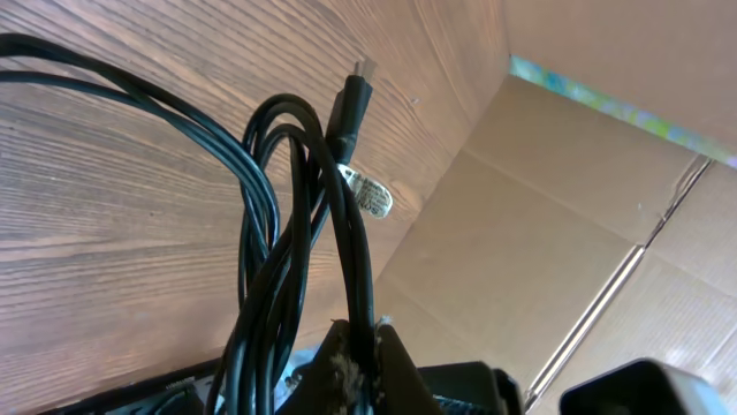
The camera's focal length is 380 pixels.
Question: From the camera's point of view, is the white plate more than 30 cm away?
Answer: I don't see any white plate in this image.

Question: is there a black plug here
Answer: Yes

